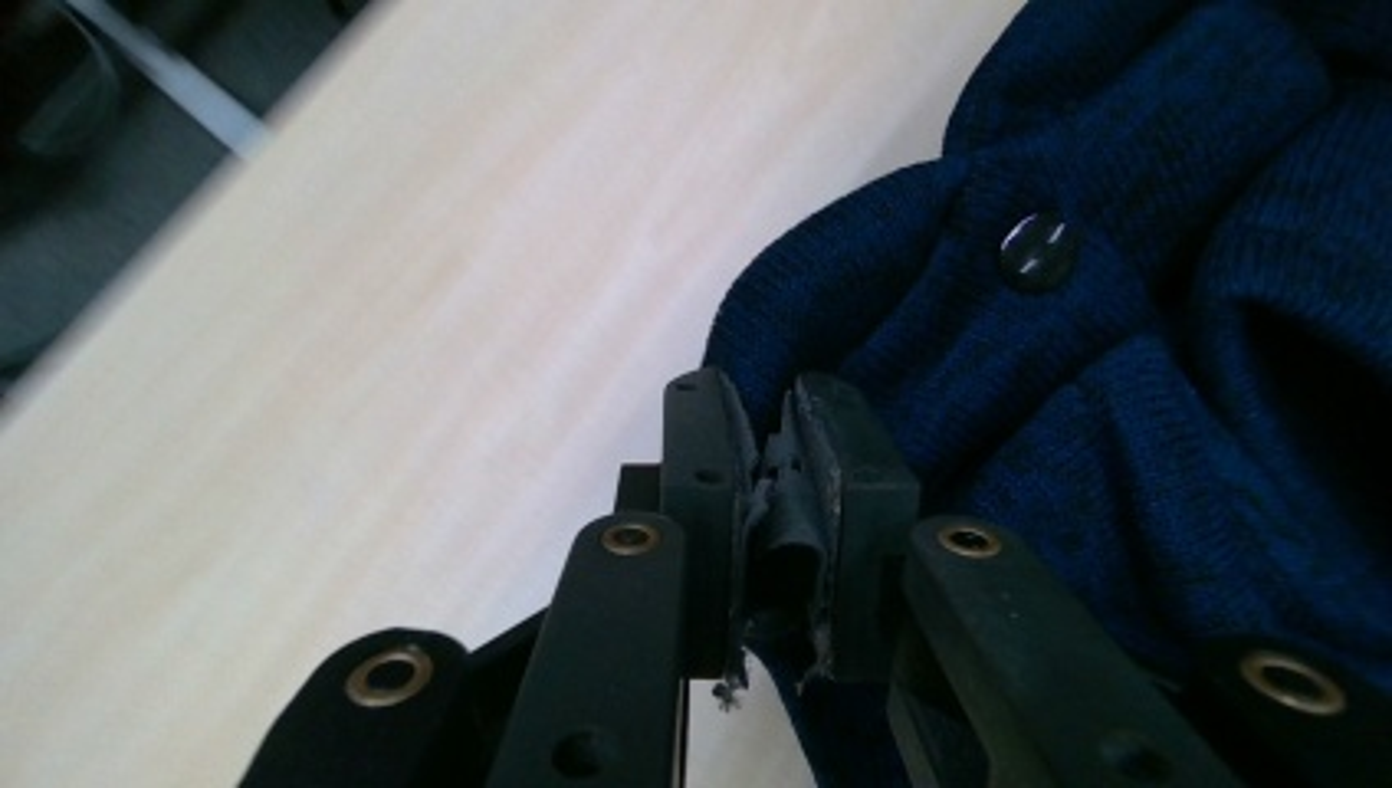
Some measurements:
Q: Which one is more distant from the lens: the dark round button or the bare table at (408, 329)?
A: the bare table
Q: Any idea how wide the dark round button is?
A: 1.1 centimetres
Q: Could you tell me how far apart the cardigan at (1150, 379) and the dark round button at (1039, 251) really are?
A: 2.4 centimetres
